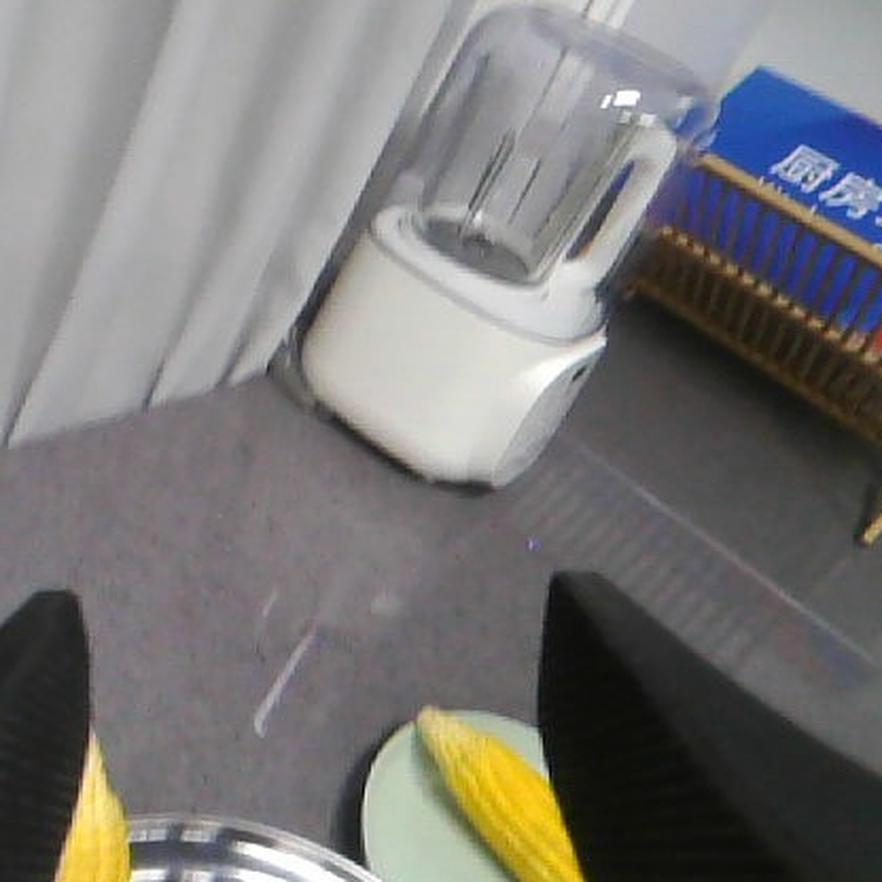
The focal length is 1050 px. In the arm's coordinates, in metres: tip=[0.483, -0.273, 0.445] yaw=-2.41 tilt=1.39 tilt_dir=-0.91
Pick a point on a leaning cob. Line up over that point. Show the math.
Leaning cob: at (94, 857)
Where the gripper would land: below the picture
Offset right in the picture ≈ 0.014 m
Offset up in the picture ≈ 0.089 m
Picture right, in the arm's axes = (cos(yaw), sin(yaw)) = (cos(-2.41), sin(-2.41)) = (-0.744, -0.668)
Picture up, in the arm's axes = (-sin(yaw), cos(yaw)) = (0.668, -0.744)
Move = offset right × picture right + offset up × picture up = 0.014 × (-0.744, -0.668) + 0.089 × (0.668, -0.744) = (0.049, -0.076) m
New position = tip + move = (0.483, -0.273) + (0.049, -0.076) = (0.532, -0.349) m
Distance to move = √(0.049² + (-0.076)²) = 0.090 m
Lined up before the move (within 0.02 m)? 0.090 ≥ 0.02, so no
